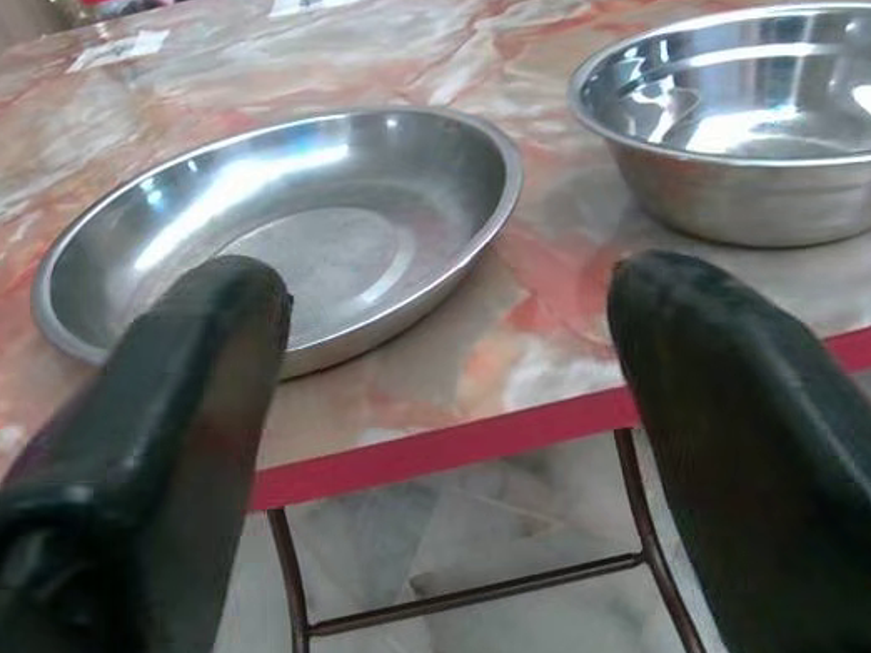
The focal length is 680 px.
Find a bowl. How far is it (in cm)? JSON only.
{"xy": [372, 207], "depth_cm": 30.5}
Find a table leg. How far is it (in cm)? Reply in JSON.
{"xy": [291, 566], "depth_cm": 80.2}
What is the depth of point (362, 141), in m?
0.324
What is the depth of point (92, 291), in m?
0.276
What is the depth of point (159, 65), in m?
0.636
